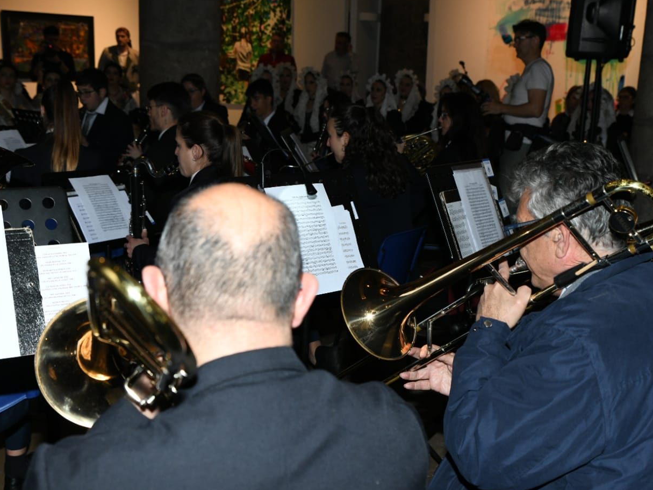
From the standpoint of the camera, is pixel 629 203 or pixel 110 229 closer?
pixel 629 203

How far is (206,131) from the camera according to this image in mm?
3594

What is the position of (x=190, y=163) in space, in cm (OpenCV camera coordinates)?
(-65, -39, 362)

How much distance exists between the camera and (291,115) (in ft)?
30.2

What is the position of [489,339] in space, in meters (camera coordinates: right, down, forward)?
(0.38, 0.22, 1.73)

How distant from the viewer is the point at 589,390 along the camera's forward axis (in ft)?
4.75

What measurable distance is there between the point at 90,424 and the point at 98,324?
0.43m

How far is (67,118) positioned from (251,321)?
3.56 metres

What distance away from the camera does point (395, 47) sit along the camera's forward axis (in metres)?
11.9

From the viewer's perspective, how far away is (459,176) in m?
3.17

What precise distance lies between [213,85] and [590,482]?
6119mm

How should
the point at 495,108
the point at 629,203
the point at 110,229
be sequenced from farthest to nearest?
the point at 495,108, the point at 110,229, the point at 629,203

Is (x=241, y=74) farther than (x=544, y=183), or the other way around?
(x=241, y=74)

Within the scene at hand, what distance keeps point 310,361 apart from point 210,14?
4.08m

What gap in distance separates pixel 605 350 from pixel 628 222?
1.29ft

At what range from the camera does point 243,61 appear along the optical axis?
11.6 metres

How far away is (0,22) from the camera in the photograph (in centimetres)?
963

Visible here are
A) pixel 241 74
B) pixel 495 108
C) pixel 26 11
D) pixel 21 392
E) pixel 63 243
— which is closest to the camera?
pixel 63 243

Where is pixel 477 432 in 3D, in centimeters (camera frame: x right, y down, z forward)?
(31, 38, 151)

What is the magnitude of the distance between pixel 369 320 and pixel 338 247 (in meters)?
0.74

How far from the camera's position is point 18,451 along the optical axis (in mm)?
2906

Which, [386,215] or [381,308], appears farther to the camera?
[386,215]

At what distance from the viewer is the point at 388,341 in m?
2.11
